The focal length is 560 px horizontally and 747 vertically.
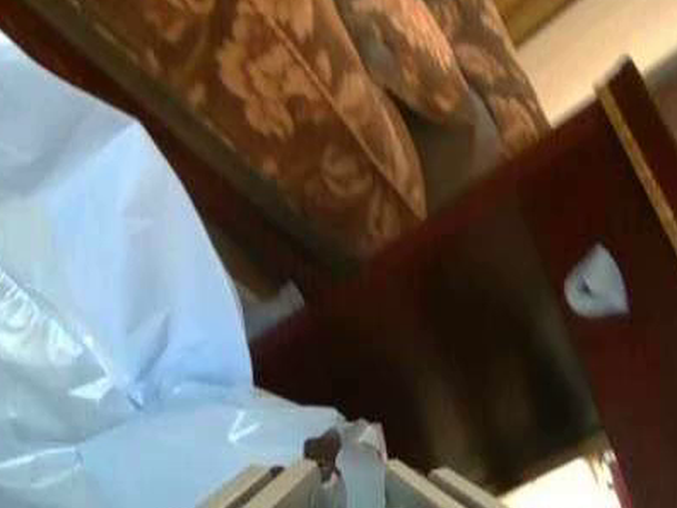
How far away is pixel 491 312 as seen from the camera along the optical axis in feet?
2.27

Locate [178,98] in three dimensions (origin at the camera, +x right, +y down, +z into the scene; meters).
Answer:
(-0.250, -0.182, 0.860)

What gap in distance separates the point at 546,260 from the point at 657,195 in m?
0.13

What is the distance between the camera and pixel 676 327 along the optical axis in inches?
22.87

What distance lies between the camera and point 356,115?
1057 millimetres

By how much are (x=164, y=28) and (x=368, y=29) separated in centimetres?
56.6

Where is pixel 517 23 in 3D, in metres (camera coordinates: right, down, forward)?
(1.041, -1.013, 3.323)

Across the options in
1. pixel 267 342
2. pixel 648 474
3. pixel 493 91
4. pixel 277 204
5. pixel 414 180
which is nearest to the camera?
pixel 648 474

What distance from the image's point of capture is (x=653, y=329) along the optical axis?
0.59 m

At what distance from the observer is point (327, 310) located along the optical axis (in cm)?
81.0

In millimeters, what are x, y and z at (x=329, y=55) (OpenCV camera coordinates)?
(-18, -260, 977)

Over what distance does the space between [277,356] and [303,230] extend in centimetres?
35.3

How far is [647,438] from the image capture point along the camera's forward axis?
56.6 cm

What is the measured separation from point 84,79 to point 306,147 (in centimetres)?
38.1

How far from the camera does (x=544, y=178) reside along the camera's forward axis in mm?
708

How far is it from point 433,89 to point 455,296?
65.6 cm

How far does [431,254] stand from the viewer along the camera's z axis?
755 mm

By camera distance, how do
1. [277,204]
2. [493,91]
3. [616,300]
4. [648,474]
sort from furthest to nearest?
[493,91], [277,204], [616,300], [648,474]

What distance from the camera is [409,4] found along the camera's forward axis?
4.450 ft

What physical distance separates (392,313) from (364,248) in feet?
1.51

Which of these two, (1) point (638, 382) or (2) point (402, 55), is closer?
(1) point (638, 382)

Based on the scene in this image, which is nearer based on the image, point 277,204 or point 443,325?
point 443,325

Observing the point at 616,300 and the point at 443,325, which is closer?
the point at 616,300
